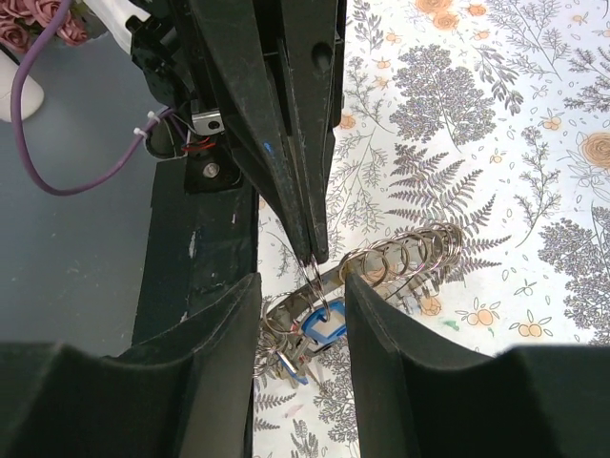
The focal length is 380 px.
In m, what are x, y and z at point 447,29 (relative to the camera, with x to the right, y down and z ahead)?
(0.172, -0.246, 0.448)

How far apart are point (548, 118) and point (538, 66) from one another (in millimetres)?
73

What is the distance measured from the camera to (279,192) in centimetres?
14.8

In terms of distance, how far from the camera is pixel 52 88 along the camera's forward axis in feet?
1.904

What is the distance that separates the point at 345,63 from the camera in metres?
0.460

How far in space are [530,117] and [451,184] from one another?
11.0 centimetres

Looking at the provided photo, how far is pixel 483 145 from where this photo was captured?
0.370 metres

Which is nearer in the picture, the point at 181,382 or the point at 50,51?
the point at 181,382

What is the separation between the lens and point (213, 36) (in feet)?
0.421

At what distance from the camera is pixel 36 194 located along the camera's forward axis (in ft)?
1.591

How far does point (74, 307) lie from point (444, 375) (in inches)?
17.47

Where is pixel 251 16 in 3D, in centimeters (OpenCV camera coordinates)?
(-1.9, -7.4, 12.8)

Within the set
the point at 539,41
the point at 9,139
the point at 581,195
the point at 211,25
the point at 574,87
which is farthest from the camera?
the point at 9,139

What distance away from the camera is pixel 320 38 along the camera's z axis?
0.134m

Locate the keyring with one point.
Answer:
[406, 256]

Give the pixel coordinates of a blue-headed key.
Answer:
(324, 324)

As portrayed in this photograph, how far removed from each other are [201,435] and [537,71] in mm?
470

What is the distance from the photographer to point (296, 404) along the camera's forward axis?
0.306m

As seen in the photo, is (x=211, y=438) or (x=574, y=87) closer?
(x=211, y=438)
